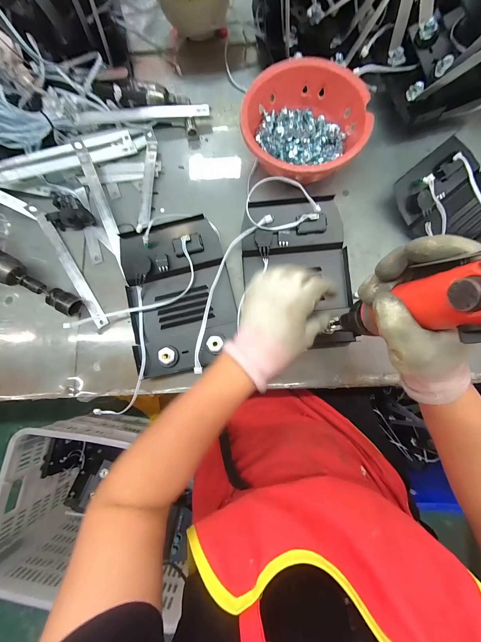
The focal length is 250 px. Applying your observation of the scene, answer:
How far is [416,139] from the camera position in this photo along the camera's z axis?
40.7 cm

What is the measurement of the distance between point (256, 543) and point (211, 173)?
500 millimetres

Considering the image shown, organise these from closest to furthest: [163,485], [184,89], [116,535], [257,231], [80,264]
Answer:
1. [116,535]
2. [163,485]
3. [257,231]
4. [80,264]
5. [184,89]

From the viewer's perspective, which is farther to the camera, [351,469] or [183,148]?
[183,148]

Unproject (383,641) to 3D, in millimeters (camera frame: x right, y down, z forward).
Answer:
(94, 211, 162)

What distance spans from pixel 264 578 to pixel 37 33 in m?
0.769

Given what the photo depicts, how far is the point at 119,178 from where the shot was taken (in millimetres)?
417

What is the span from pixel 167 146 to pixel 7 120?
230mm

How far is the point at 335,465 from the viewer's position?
0.361 meters

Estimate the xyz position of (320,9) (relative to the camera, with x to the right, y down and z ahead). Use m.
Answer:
(0.121, -0.468, 0.371)

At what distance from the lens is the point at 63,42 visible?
409 millimetres

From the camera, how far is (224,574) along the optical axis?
0.695ft

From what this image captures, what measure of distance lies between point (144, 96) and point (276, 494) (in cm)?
60.1

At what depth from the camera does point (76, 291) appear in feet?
1.240

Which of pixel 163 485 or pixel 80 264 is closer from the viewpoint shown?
pixel 163 485

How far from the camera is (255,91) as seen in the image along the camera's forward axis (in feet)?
1.161

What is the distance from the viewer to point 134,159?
0.421 metres

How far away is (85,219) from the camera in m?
0.384

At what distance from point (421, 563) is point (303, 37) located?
2.299ft

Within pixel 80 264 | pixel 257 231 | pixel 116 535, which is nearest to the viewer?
pixel 116 535

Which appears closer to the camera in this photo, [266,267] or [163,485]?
[163,485]

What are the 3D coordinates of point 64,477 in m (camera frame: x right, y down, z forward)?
(-0.736, 0.655, 1.039)

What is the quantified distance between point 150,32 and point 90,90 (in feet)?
0.783
